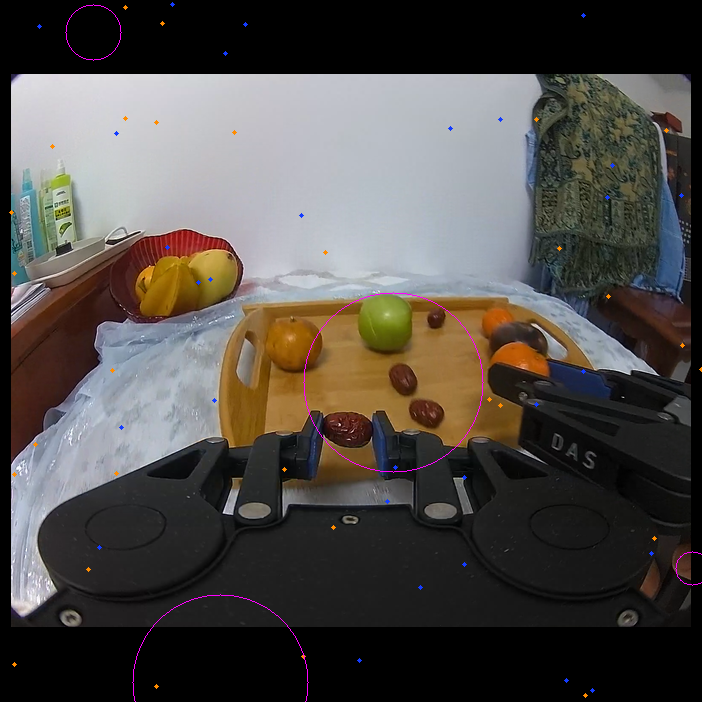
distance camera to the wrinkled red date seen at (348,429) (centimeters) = 14
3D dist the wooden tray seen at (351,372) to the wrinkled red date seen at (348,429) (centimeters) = 17
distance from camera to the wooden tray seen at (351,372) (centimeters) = 31
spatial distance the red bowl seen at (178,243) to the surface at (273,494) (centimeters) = 56
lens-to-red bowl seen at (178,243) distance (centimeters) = 50
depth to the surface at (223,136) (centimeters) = 52
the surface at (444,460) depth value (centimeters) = 8
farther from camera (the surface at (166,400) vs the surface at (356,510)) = surface at (166,400)
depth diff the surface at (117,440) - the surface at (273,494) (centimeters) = 16
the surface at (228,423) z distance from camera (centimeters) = 21
